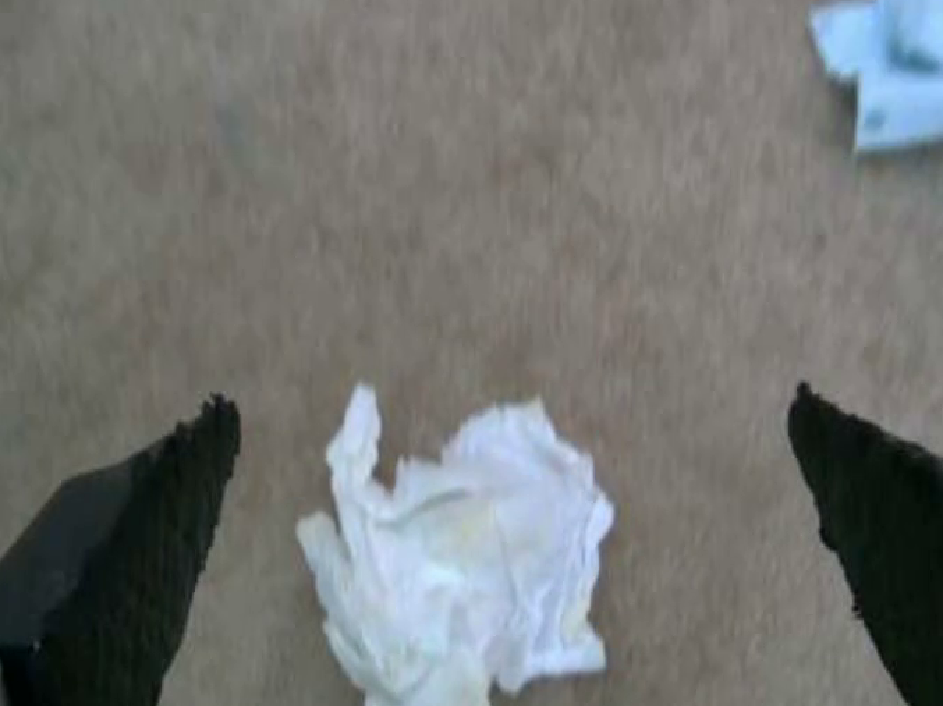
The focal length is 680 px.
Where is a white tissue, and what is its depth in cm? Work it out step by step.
Pixel: (456, 579)
Endpoints: (320, 601), (613, 517)
Apparent size = √((613 - 320)² + (601 - 517)²) = 305 px
Actual size ≈ 10.4 cm
Distance = focal length · actual size / apparent size = 680 · 10.4 / 305 = 23.2 cm
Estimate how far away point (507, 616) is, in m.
0.223
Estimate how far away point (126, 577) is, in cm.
8.6
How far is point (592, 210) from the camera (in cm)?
30.2
